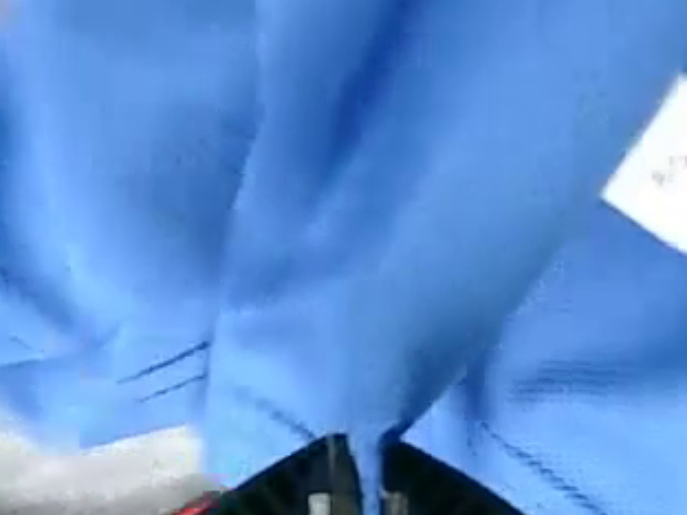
Along the viewing direction, how far away is the spot at (322, 483)?
12.2 cm
For this photo, is the spot at (390, 500) or the spot at (569, 287) closer to the camera?
the spot at (390, 500)
Which is more close to camera, the spot at (205, 474) or the spot at (161, 313)?
the spot at (161, 313)
